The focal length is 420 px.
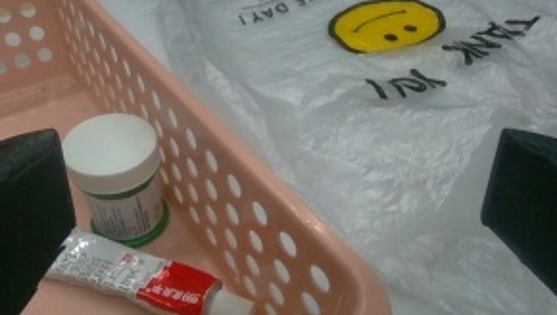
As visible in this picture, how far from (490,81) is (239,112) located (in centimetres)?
20.0

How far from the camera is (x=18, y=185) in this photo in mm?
66

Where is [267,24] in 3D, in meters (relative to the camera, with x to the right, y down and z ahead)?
(-0.010, -0.116, 0.368)

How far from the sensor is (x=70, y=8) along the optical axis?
0.240m

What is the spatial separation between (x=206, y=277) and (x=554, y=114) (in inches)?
10.92

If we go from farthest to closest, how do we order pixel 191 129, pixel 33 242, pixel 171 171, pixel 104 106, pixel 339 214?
pixel 104 106 > pixel 339 214 > pixel 171 171 > pixel 191 129 > pixel 33 242

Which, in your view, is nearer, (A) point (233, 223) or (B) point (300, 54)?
(A) point (233, 223)

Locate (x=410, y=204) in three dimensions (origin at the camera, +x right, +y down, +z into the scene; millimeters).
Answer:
(74, 27, 240)

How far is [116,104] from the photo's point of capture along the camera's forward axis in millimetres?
236

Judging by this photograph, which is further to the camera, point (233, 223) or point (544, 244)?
point (233, 223)

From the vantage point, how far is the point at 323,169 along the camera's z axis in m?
0.254

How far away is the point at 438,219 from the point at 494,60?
19.1cm

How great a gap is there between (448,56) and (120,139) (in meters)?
0.283

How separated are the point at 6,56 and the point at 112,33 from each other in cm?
12.1

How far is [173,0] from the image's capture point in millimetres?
395

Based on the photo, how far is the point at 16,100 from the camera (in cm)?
27.4

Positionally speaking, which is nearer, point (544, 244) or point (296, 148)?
point (544, 244)

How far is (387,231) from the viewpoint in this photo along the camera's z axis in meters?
0.225

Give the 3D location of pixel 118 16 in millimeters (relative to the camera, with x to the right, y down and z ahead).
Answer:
(-146, -128, 374)

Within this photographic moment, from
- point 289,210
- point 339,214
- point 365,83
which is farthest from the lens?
point 365,83

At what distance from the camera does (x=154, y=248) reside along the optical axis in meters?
0.203

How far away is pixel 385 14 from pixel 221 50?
167mm

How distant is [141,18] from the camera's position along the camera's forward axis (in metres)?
0.373
